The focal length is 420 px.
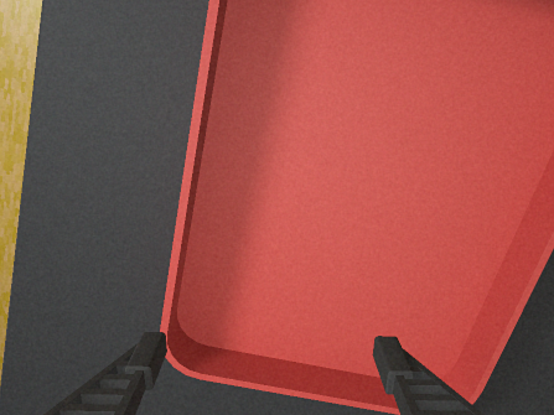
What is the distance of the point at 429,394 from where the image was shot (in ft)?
0.351

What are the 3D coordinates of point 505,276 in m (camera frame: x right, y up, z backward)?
(0.176, -0.054, -0.323)

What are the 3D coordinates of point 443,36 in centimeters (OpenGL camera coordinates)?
(10.8, 11.1, -28.1)

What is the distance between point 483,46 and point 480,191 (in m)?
0.100

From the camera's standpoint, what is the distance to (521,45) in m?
0.283

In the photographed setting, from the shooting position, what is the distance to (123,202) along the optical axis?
31.5 centimetres

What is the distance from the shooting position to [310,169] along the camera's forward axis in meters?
0.306

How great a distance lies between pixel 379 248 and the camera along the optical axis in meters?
0.326

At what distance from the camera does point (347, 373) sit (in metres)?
0.358

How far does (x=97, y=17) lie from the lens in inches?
10.94

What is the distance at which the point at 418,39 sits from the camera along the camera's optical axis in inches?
11.08

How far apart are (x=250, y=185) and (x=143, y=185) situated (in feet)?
0.264

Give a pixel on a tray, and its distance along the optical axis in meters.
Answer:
[386,154], 0.304 meters
